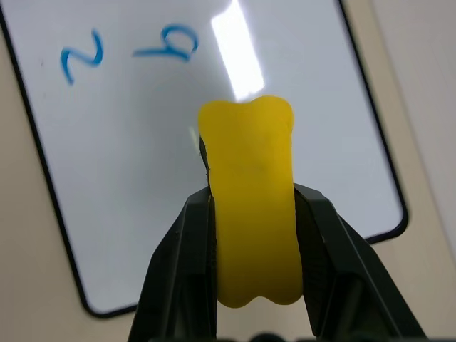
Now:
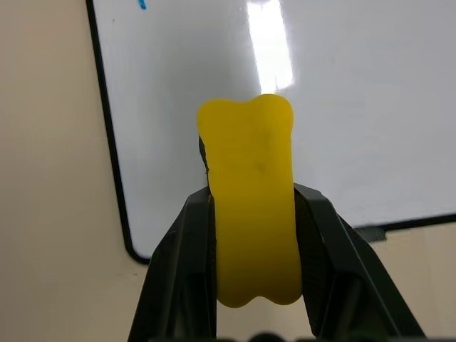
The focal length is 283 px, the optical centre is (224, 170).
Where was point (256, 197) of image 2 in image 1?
moved
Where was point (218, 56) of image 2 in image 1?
[149, 113]
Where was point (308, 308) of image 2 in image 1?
on the gripper
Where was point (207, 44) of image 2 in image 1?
[138, 103]
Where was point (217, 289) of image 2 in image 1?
on the gripper
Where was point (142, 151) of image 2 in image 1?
[91, 207]
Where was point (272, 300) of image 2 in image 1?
on the gripper
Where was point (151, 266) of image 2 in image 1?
on the gripper
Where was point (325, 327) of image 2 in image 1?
on the gripper
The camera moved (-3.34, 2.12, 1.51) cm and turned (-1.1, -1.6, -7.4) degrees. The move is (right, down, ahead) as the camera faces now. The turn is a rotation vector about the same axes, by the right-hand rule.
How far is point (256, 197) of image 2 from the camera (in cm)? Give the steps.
Same point in image 1: it moved, so can't triangulate
Depth ≈ 8.0 cm
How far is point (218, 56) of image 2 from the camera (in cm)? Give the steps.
Same point in image 1: (149, 113)
Lens distortion: small
Corrected for the turn = (149, 113) rotated by (1.1, 1.6, 7.4) degrees = (165, 99)
Disparity in x = 165 - 218 = -53 px
Pixels from centre = 165 - 224 = -59 px
Depth = (focal length * move right - pixels from centre * move ahead) / disparity = (283 * (-3.34) - (-59) * 1.51) / (-53) = (-945.22 - (-89.09)) / (-53) = -856.13 / (-53) = 16.2 cm
